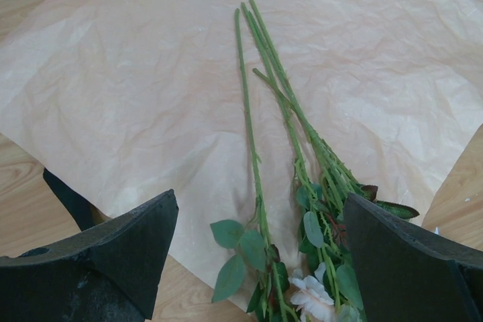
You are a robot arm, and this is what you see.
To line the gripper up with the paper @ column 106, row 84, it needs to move 0.18 metres to the left.
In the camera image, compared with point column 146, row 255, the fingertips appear higher.
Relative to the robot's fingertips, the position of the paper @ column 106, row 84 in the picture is higher.
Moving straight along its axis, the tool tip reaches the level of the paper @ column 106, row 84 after 0.20 metres.
